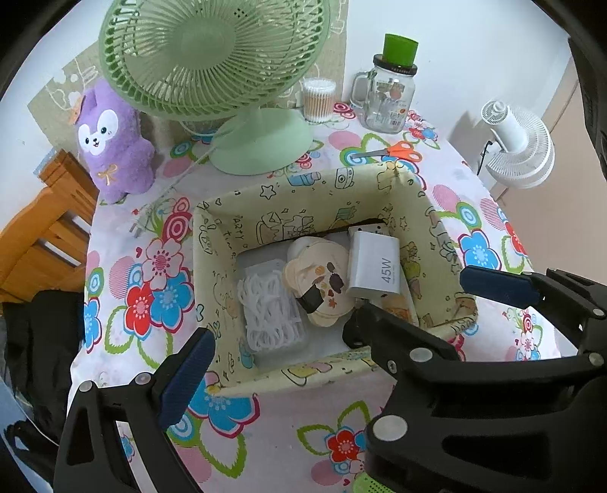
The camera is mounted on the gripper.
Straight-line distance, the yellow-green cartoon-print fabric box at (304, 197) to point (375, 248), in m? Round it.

roughly 0.08 m

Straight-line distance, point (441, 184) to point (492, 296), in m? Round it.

roughly 0.27 m

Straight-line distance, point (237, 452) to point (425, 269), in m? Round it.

roughly 0.27 m

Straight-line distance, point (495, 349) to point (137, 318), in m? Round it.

roughly 0.47 m

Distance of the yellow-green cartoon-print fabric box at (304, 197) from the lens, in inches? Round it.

Maybe 8 in.

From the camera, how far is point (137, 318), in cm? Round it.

Roughly 24 cm from the viewpoint.

